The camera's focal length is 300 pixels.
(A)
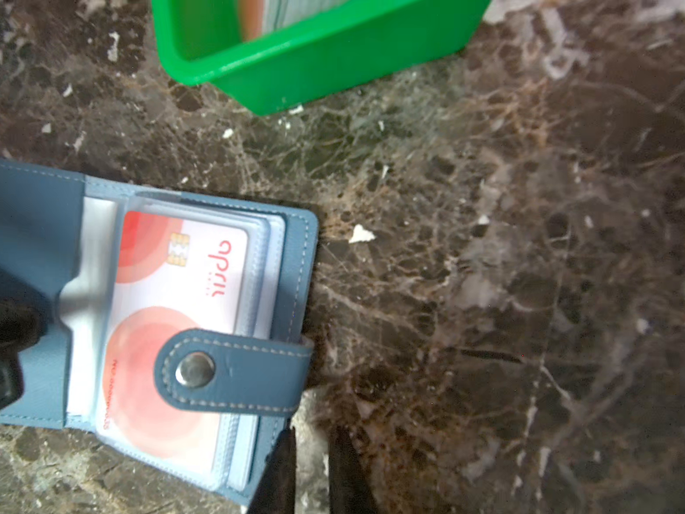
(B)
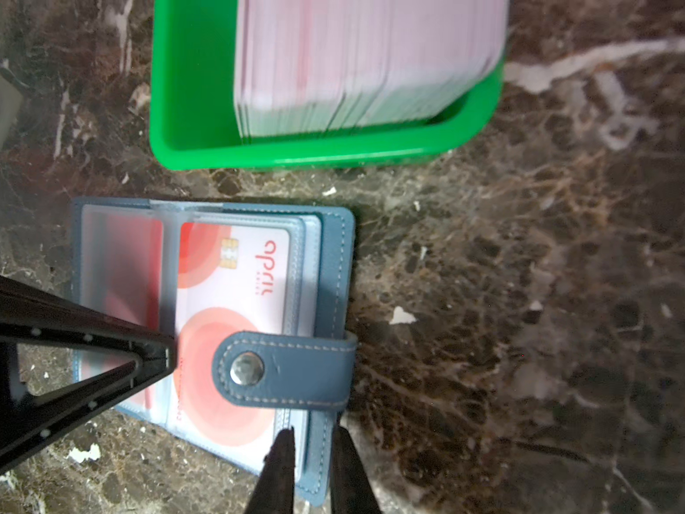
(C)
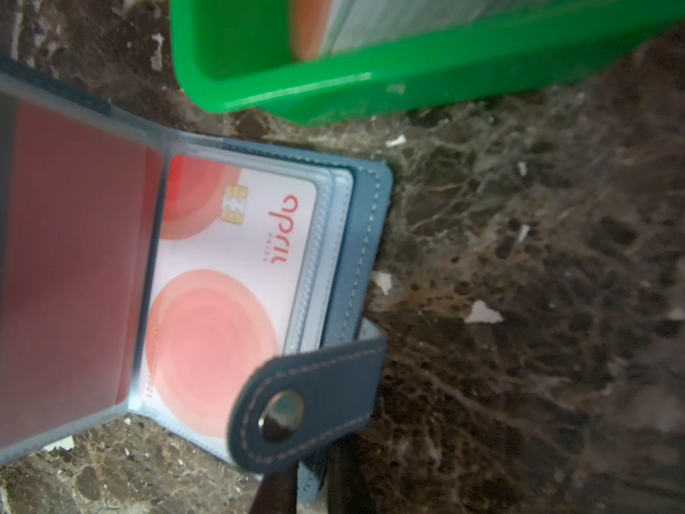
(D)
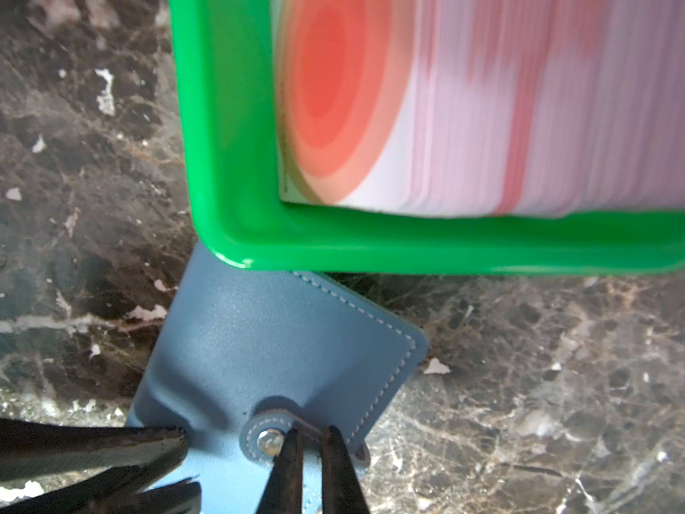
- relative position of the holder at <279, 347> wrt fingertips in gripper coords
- Left by 0.010 metres, up by 0.027 metres, forward by 0.010 metres.
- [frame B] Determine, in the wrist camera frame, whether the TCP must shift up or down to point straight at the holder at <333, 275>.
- Up.
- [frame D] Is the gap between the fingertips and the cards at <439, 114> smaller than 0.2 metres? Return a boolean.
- True
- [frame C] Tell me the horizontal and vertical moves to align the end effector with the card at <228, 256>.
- Left by 0.026 metres, up by 0.050 metres.
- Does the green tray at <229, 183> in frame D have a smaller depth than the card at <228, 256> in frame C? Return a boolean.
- True
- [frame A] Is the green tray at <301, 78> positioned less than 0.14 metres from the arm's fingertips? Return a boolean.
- True
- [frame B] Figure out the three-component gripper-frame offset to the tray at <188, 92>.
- Left by 0.041 metres, up by 0.094 metres, forward by 0.049 metres.
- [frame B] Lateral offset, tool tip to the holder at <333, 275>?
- Right by 0.008 metres.
